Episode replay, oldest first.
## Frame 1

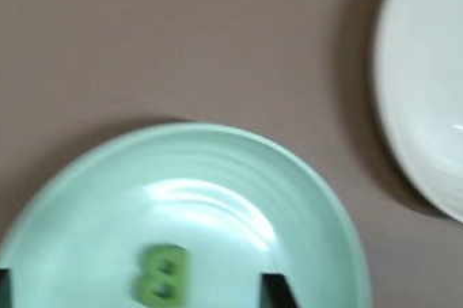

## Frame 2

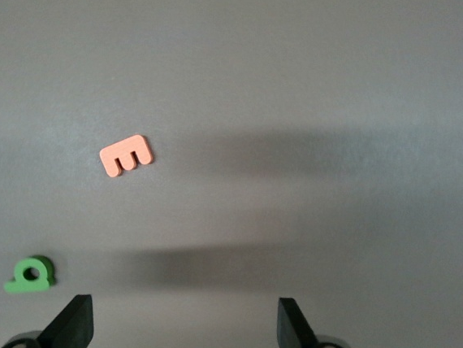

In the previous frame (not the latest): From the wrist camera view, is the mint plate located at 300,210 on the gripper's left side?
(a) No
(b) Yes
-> a
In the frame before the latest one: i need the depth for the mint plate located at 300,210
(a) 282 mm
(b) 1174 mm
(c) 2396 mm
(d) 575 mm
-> a
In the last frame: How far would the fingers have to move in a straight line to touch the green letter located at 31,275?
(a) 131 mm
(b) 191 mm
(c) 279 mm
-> a
